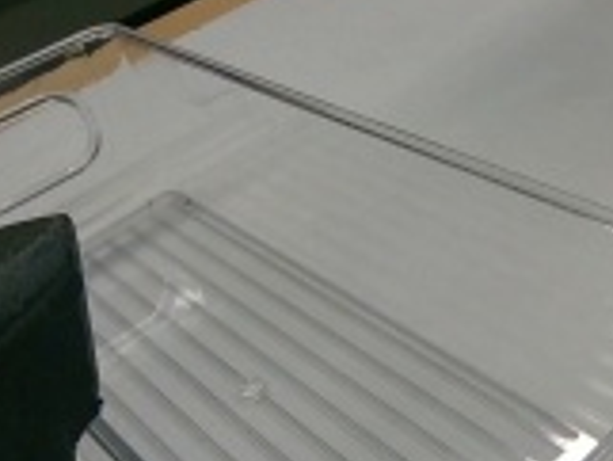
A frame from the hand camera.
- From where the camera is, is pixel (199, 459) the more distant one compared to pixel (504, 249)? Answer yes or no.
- no
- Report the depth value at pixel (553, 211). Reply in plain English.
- Somewhere near 18 cm.
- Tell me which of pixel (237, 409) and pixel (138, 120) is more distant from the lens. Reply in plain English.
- Pixel (138, 120) is further away.
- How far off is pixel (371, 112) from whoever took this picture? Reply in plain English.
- 37 cm from the camera.
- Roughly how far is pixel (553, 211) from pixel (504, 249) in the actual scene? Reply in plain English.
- Approximately 10 cm.
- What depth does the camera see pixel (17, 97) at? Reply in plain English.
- Around 31 cm.
